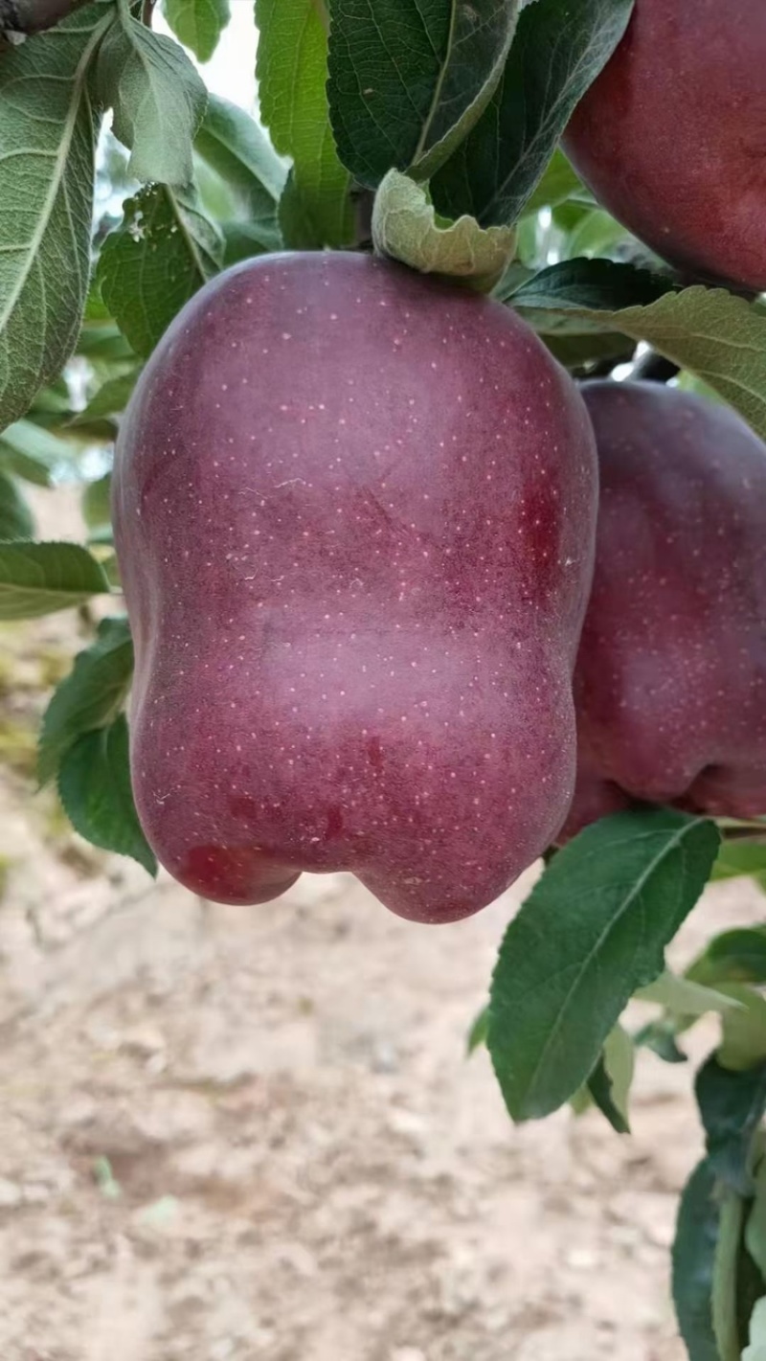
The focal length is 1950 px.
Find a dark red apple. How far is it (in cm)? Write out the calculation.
Pixel: (354, 585)
Opposite edges: (343, 254), (397, 912)
Apparent span = sqrt((397 - 343)^2 + (912 - 254)^2) = 660 px
Physical span: about 8.7 cm
Depth = focal length * physical span / apparent span = 1950 * 8.7 / 660 = 25.7 cm
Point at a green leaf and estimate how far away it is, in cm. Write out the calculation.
Pixel: (589, 947)
Opposite edges: (505, 1100), (671, 811)
Apparent span = sqrt((671 - 505)^2 + (1100 - 811)^2) = 333 px
Physical span: about 5.9 cm
Depth = focal length * physical span / apparent span = 1950 * 5.9 / 333 = 34.5 cm
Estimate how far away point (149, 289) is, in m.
0.308
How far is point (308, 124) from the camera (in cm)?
30.8
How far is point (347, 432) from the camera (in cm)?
25.5
